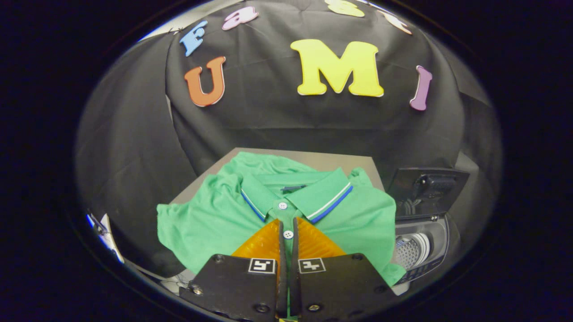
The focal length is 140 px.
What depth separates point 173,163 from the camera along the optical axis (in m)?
0.71

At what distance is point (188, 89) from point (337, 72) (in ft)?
2.58

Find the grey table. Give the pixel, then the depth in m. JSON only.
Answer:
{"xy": [331, 162], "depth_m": 0.317}

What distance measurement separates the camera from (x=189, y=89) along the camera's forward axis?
21.86 inches

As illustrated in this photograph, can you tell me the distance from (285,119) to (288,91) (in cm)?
15.3

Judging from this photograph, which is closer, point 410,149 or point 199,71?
point 199,71

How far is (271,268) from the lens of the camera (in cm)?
5.5

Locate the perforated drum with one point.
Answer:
(409,252)

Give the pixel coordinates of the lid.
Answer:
(427, 190)

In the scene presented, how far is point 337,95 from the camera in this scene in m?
0.51

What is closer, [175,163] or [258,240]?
[258,240]

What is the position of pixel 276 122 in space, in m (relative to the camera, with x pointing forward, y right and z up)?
(0.642, -0.065, 0.214)

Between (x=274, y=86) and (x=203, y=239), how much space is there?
24.54 inches

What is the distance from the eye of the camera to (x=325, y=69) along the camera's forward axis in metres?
0.43

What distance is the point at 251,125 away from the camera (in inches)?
26.44

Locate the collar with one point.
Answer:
(322,197)

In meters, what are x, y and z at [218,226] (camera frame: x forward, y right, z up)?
(0.152, -0.093, -0.094)

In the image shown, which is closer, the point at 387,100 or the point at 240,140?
the point at 387,100

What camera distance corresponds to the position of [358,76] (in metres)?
0.42

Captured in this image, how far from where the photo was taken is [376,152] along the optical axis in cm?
66.0

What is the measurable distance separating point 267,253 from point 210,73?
2.700 ft

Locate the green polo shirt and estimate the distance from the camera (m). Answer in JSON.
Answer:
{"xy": [215, 219], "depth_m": 0.161}
